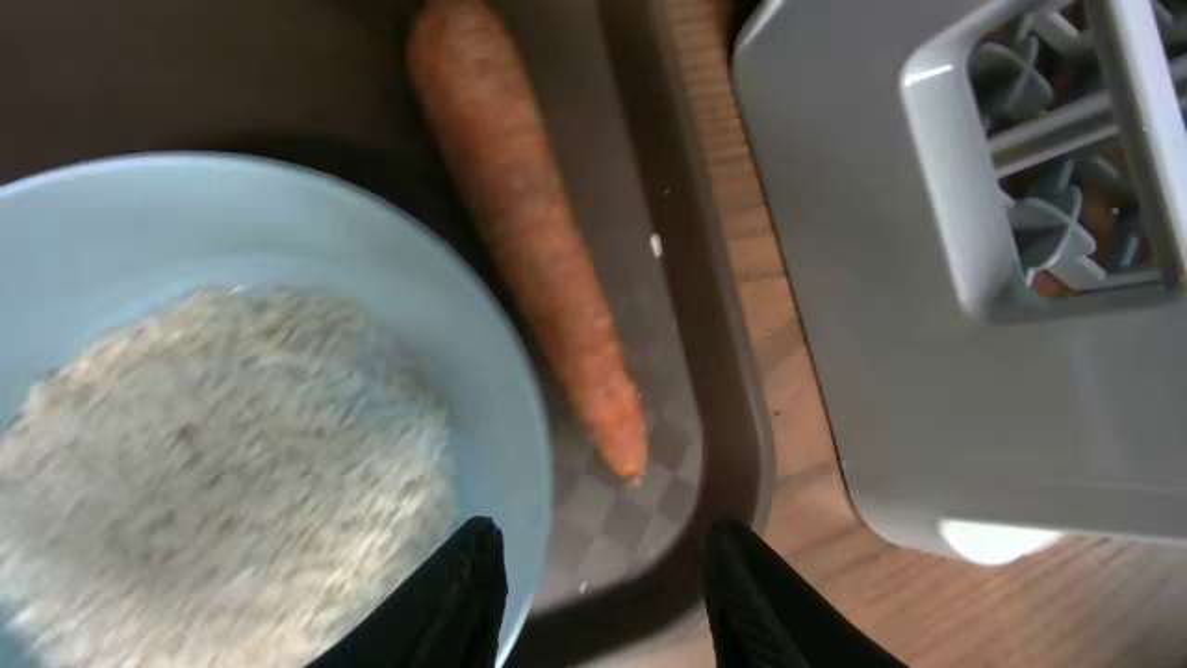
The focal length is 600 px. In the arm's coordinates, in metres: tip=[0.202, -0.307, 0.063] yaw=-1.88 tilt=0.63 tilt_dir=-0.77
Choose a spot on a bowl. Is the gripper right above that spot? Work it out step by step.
Bowl: at (134, 229)
Spot straight below the gripper: (541, 508)
Error right in the image ~ -0.082 m
Error up in the image ~ 0.056 m
Image right, in the arm's axes = (cos(yaw), sin(yaw)) = (cos(-1.88), sin(-1.88)) = (-0.304, -0.953)
Image up, in the arm's axes = (-sin(yaw), cos(yaw)) = (0.953, -0.304)
Move = error right * image right + error up * image up = -0.082 * (-0.304, -0.953) + 0.056 * (0.953, -0.304) = (0.078, 0.061) m
Target = tip + move = (0.202, -0.307) + (0.078, 0.061) = (0.280, -0.246) m
Distance to move = sqrt(0.078**2 + 0.061**2) = 0.099 m
Lined up (within 0.02 m)? 0.099 >= 0.02, so no
